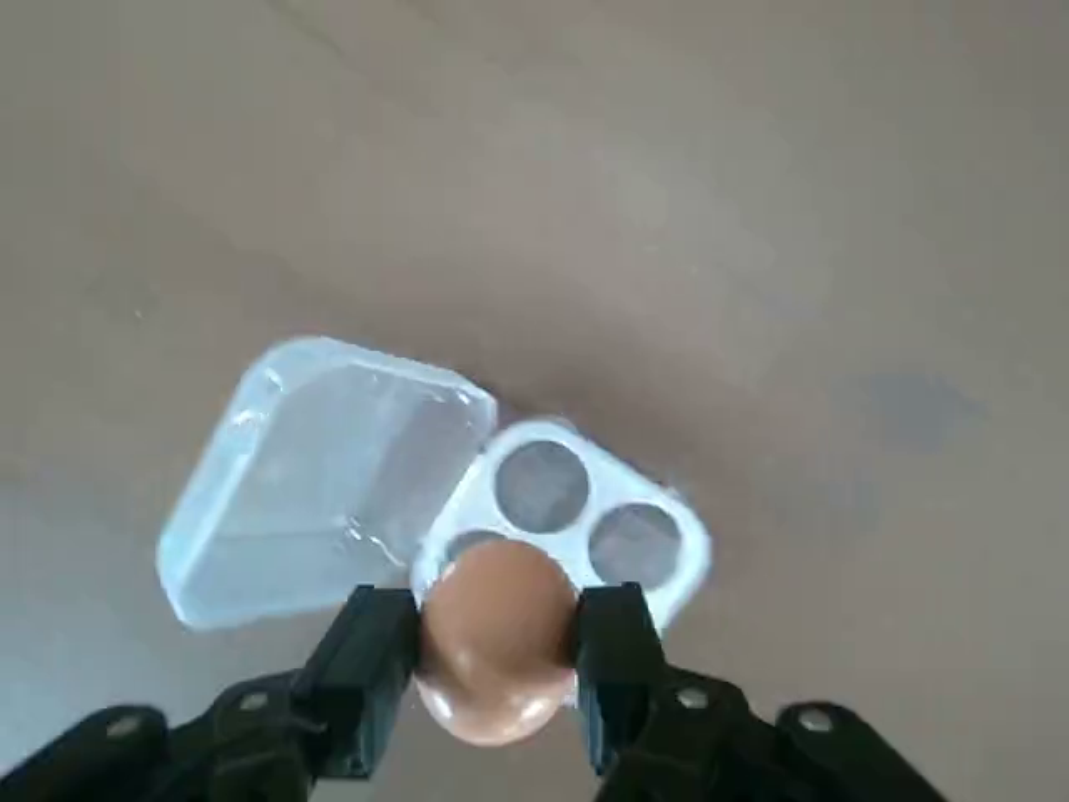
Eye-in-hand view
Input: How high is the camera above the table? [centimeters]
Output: ~28.7 centimetres.
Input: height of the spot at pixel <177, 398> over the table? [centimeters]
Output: ~0.0 centimetres.
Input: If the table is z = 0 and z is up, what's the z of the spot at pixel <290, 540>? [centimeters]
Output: ~6.4 centimetres.
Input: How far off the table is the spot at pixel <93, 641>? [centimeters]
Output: ~0.0 centimetres.
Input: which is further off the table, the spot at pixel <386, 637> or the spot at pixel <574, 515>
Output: The spot at pixel <386, 637>.
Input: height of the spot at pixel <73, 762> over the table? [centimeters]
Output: ~21.9 centimetres.
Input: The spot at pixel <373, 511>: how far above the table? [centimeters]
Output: ~3.7 centimetres.
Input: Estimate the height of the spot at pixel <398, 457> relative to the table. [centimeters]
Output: ~3.5 centimetres.
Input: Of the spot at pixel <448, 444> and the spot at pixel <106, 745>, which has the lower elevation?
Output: The spot at pixel <448, 444>.
